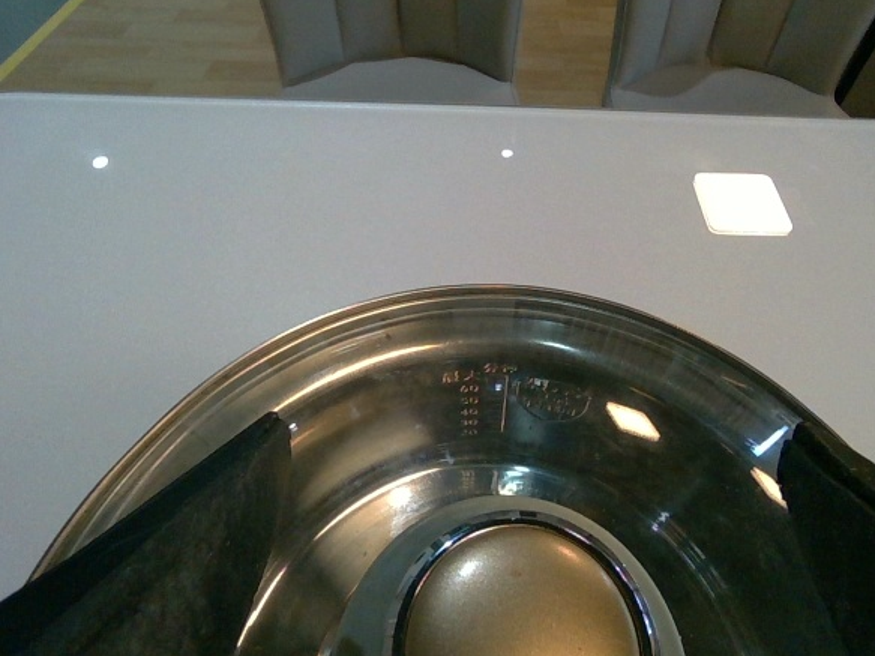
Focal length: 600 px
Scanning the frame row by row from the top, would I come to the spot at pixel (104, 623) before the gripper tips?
no
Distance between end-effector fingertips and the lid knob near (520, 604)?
about 0.026 m
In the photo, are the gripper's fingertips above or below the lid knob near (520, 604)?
above
